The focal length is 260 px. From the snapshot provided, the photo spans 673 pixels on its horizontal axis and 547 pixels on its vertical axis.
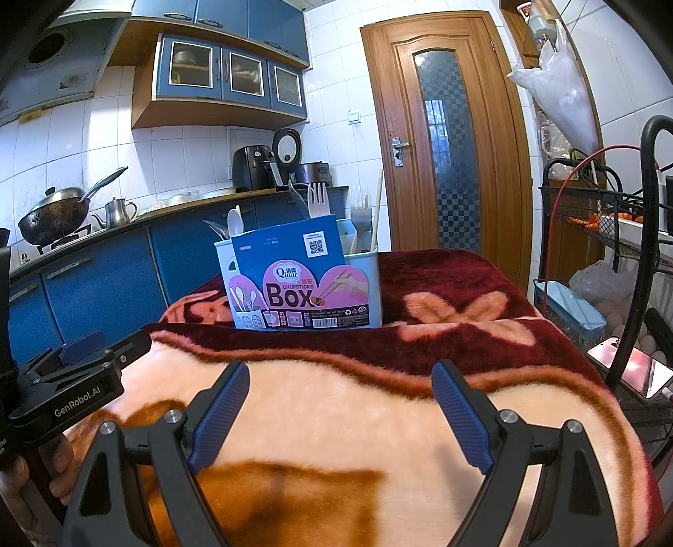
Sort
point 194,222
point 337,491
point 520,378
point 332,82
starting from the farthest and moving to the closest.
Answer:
1. point 332,82
2. point 194,222
3. point 520,378
4. point 337,491

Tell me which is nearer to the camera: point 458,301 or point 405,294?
point 458,301

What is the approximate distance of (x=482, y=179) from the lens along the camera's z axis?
3.972 ft

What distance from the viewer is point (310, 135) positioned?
1.63 meters

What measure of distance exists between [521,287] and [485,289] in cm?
127.8

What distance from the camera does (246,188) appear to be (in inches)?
49.13

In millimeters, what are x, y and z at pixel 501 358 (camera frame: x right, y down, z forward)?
(140, 70, 181)

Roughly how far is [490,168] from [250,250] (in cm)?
140.2

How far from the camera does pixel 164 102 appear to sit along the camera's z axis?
0.76 m

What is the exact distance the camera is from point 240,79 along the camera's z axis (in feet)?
3.46

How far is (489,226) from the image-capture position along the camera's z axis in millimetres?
1268

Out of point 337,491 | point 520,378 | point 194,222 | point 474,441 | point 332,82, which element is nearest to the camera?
point 474,441

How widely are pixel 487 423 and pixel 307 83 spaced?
2.02 meters

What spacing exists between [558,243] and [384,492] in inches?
43.93

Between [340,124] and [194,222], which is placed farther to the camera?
[340,124]

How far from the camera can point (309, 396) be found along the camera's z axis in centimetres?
18.0

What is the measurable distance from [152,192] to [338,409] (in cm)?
135.6

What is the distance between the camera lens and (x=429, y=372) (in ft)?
0.61

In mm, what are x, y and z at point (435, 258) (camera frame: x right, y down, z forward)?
(193, -32, 483)

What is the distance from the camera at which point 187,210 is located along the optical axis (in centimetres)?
75.0

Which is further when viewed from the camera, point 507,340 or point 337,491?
point 507,340

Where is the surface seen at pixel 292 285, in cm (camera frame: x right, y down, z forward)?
(-4.6, 1.2, 26.8)

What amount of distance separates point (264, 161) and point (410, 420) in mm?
1370
